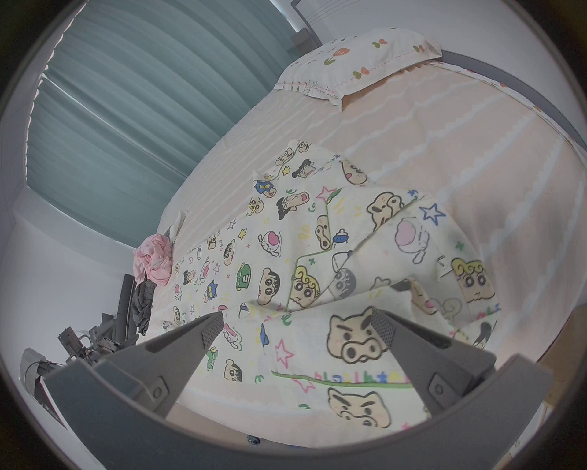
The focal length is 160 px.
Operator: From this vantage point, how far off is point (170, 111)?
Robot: 88.3 cm.
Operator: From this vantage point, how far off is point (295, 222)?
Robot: 23.2 cm.
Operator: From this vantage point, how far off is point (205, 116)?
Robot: 103.9 cm.
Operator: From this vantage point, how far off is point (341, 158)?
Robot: 21.8 cm.
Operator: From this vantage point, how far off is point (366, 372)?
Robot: 8.5 cm.
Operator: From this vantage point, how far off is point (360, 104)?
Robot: 27.0 cm.
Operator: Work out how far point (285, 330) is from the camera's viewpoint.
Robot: 14.0 cm from the camera.
